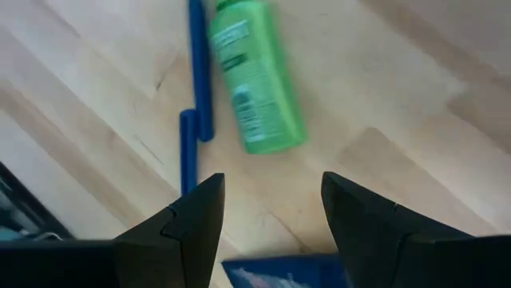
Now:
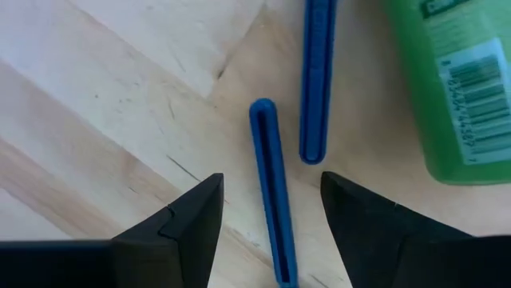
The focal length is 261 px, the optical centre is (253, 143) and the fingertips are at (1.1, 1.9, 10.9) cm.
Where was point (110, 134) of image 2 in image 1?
[101, 116]
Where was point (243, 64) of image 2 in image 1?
[169, 83]
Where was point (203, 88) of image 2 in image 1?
[150, 94]
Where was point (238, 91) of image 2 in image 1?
[167, 97]
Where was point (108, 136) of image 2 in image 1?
[99, 116]
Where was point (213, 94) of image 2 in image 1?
[155, 98]
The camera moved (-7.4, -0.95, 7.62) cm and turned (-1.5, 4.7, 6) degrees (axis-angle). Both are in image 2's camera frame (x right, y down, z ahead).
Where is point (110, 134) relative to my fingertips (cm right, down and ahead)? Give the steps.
Match in image 1: (101, 116)
Lens distortion: small
With the camera's turn undone = (101, 116) rotated by (1.5, -4.7, -6) degrees = (68, 126)
Disparity in x = 68 − 110 = -42 px
Pixels from centre = 68 − 253 = -185 px
Depth = (focal length × move right − pixels from centre × move ahead) ÷ disparity = (261 × (-7.4) − (-185) × 7.62) ÷ (-42) = (-1931.4 − (-1409.7)) ÷ (-42) = -521.7 ÷ (-42) = 12.4 cm
Right of the camera = (x − centre x) × depth ÷ focal length = (110 − 253) × 12.4 ÷ 261 = -6.8 cm
Down from the camera = (y − centre y) × depth ÷ focal length = (134 − 143) × 12.4 ÷ 261 = -0.4 cm
Offset = (right, down, depth) − fingertips = (-6.8, -0.4, 12.4) − (1.1, 1.9, 10.9) = (-7.9, -2.3, 1.5) cm
Between the fingers? no
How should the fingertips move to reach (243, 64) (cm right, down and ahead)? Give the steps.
Match in image 1: (169, 83)
Lens distortion: small
With the camera's turn undone = (169, 83) rotated by (1.5, -4.7, -6) degrees = (138, 84)
Disparity in x = 138 − 243 = -105 px
Pixels from centre = 138 − 253 = -115 px
Depth = (focal length × move right − pixels from centre × move ahead) ÷ disparity = (261 × (-7.4) − (-115) × 7.62) ÷ (-105) = (-1931.4 − (-876.3)) ÷ (-105) = -1055.1 ÷ (-105) = 10.0 cm
Right of the camera = (x − centre x) × depth ÷ focal length = (243 − 253) × 10.0 ÷ 261 = -0.4 cm
Down from the camera = (y − centre y) × depth ÷ focal length = (64 − 143) × 10.0 ÷ 261 = -3.0 cm
Offset = (right, down, depth) − fingertips = (-0.4, -3.0, 10.0) − (1.1, 1.9, 10.9) = (-1.5, -4.9, -0.9) cm
Between the fingers? no
